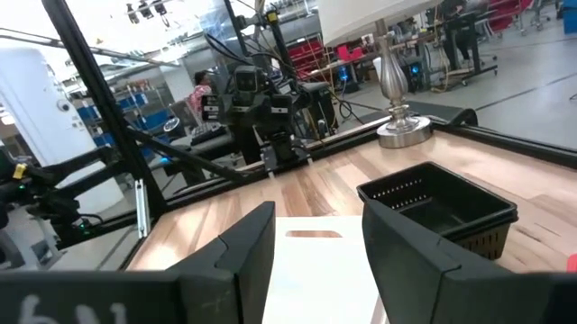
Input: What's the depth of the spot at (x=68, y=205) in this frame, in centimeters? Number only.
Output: 65.6
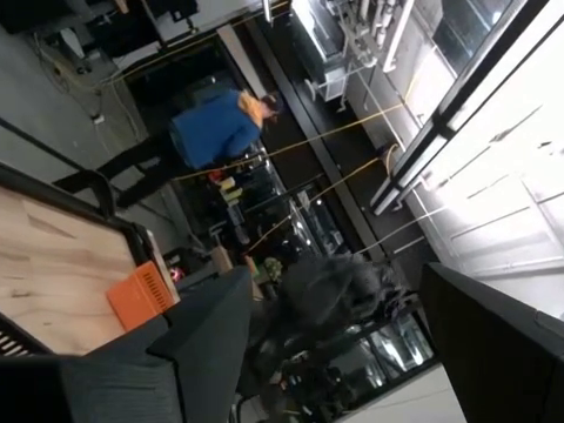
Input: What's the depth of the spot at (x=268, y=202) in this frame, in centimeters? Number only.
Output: 469.1
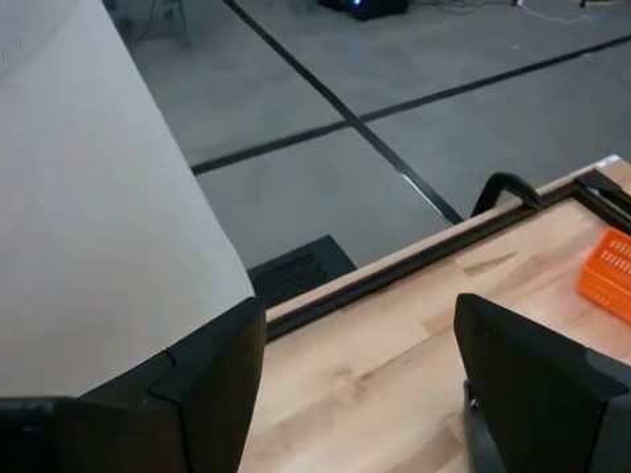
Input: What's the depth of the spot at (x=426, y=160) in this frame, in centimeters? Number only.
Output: 220.4
